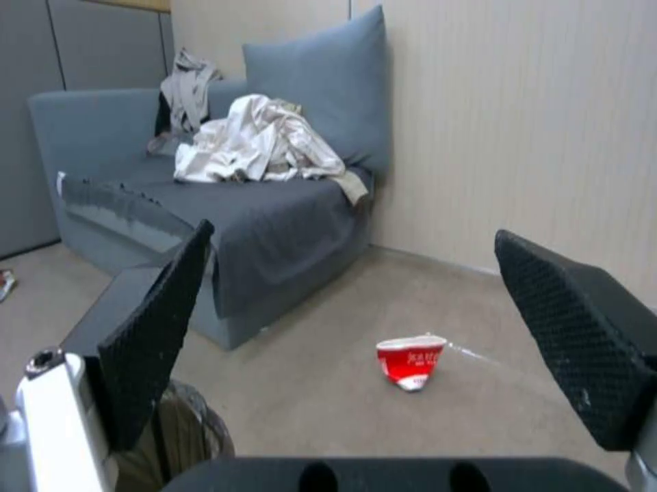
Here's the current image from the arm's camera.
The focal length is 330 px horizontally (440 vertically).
Input: Can you measure the trash can at pixel (188,427) to the surface at (208,335), in centimeters?
Output: 59.5
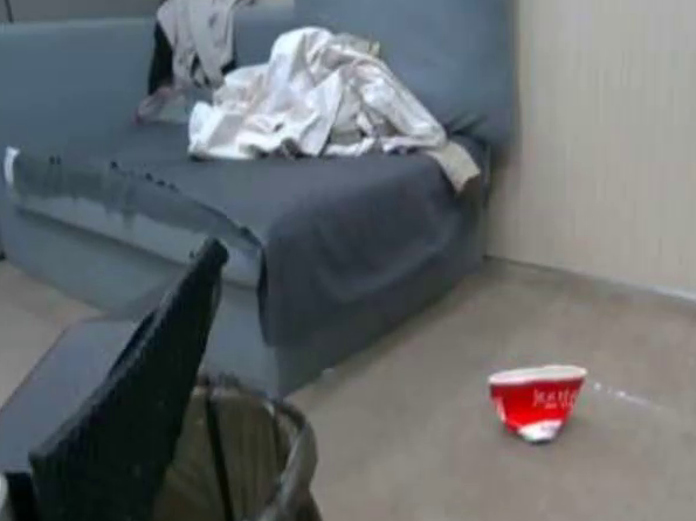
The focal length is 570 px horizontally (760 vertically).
Input: Can you measure the surface at (20,303) to the surface at (284,104), in centimeters?
Output: 87.1
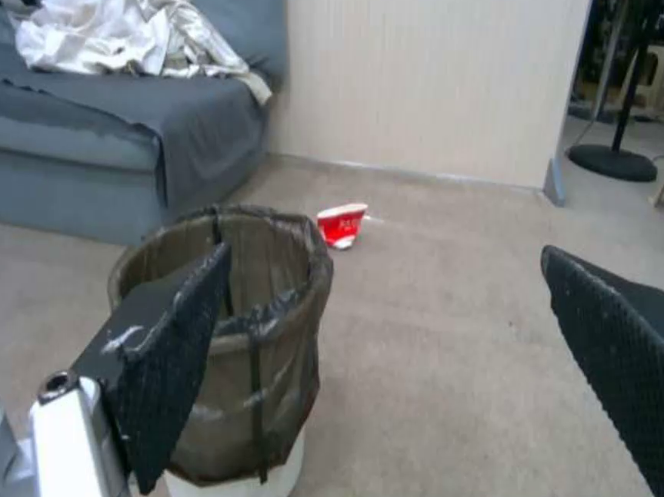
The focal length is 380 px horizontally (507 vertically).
Input: Can you measure the trash can at pixel (228,345) to the surface at (201,414), in centimeters?
Output: 7.3
